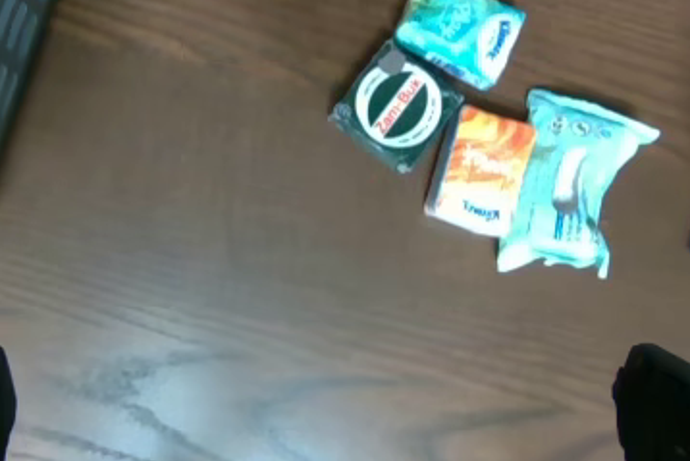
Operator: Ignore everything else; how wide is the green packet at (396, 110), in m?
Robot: 0.065 metres
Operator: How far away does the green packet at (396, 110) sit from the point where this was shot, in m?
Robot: 0.402 metres
